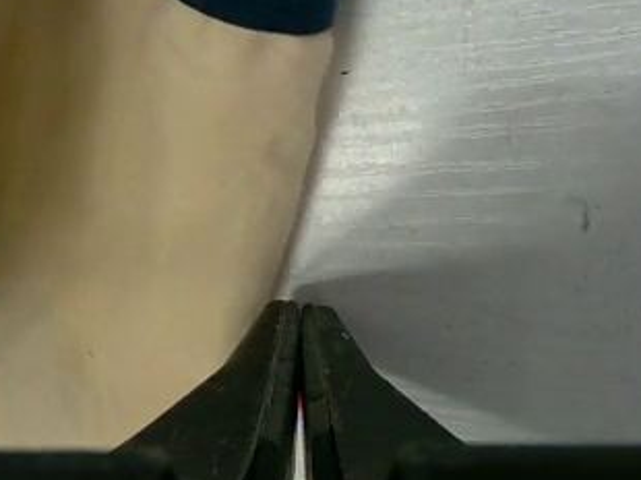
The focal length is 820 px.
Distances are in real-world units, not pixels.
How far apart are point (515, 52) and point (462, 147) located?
0.055 ft

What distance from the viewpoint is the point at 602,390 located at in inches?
5.19

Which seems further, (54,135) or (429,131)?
(54,135)

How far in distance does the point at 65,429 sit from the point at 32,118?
8.0 cm

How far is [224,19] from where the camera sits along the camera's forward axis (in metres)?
0.125

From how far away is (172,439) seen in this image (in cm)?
8.4

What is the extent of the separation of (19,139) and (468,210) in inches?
3.47

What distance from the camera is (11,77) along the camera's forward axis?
0.149 m

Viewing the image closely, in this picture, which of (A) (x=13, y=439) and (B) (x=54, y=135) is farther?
(A) (x=13, y=439)

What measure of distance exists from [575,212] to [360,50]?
41 millimetres

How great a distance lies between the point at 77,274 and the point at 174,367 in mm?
28

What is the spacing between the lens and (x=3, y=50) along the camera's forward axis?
0.478ft

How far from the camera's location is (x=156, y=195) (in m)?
0.148

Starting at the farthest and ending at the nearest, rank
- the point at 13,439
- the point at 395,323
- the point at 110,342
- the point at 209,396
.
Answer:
the point at 13,439, the point at 110,342, the point at 395,323, the point at 209,396

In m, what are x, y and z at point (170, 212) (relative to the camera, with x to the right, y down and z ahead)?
(-0.027, -0.005, 0.148)

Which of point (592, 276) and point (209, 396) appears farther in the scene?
point (592, 276)

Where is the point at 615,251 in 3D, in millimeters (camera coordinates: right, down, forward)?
(44, 2, 122)

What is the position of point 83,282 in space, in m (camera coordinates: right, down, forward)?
(-0.049, 0.009, 0.168)

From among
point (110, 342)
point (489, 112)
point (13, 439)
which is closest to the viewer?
point (489, 112)

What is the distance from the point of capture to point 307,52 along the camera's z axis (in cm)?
12.4

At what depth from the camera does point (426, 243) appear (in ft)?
0.442

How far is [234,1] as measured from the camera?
4.80 inches

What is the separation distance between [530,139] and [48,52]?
8.6cm
